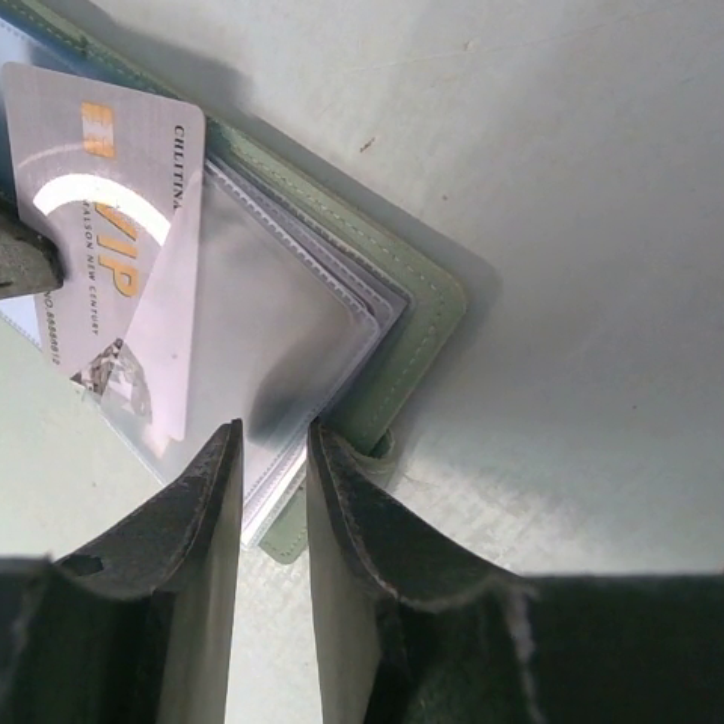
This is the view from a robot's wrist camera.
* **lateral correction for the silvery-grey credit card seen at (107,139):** Left: 3.7 centimetres.
